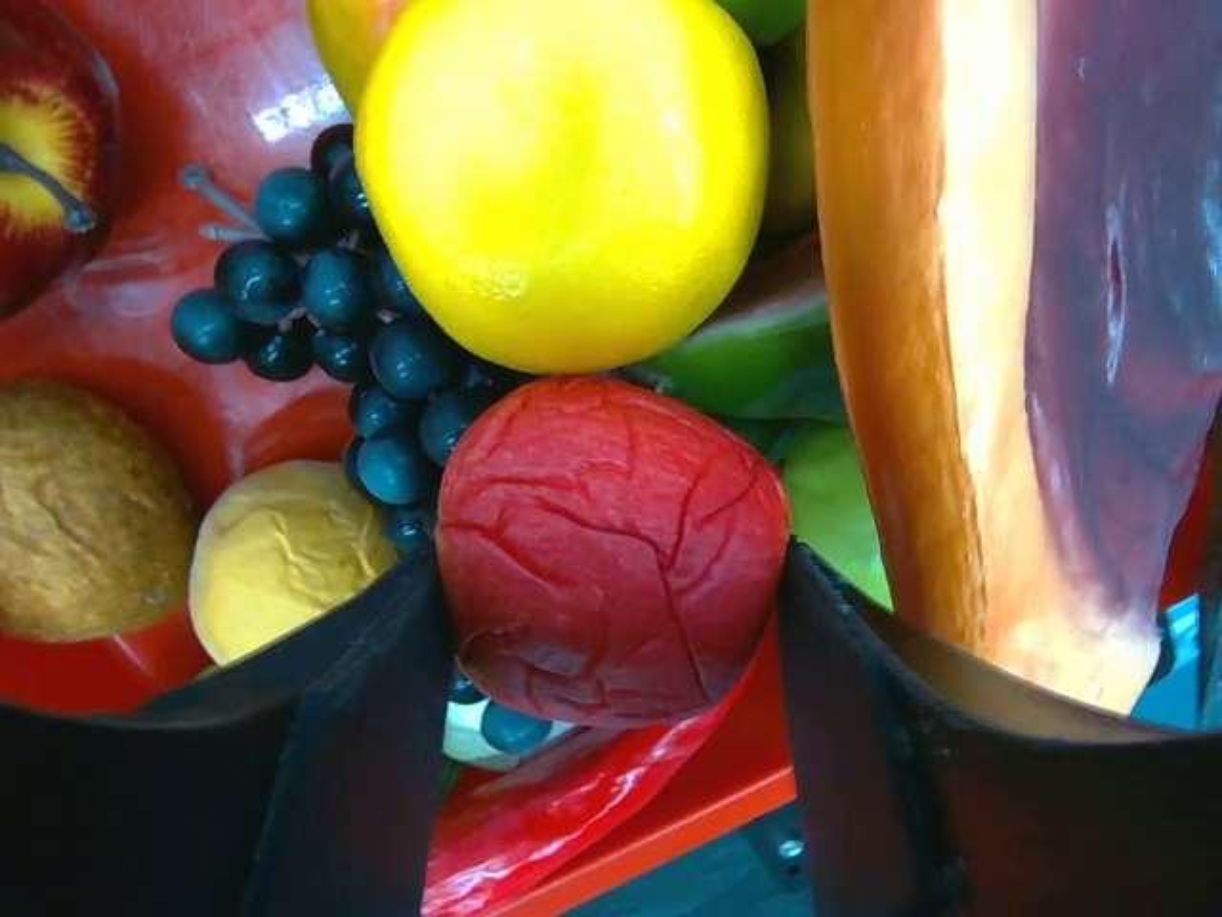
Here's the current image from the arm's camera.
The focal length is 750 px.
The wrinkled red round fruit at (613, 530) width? about 5.5 centimeters
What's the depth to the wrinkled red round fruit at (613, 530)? about 11.4 centimeters
